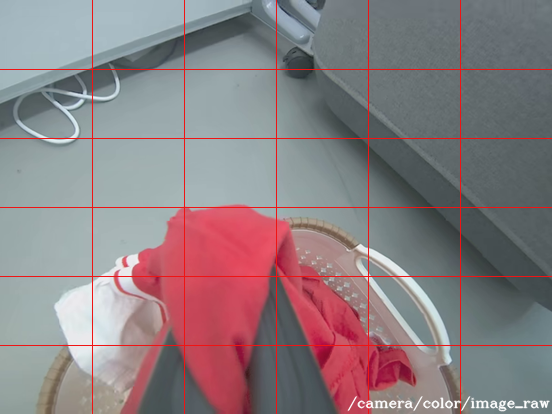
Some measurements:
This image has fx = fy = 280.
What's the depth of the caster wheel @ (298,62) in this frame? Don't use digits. fifty-eight centimetres
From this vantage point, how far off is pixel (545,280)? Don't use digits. thirty-five centimetres
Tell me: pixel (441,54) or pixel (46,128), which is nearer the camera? pixel (441,54)
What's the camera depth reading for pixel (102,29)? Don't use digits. forty-one centimetres
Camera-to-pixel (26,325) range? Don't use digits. thirty-one centimetres
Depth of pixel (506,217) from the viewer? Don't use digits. thirty-four centimetres
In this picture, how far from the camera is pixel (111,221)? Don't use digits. thirty-nine centimetres
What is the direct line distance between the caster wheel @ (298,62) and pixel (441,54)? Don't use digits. thirty-three centimetres
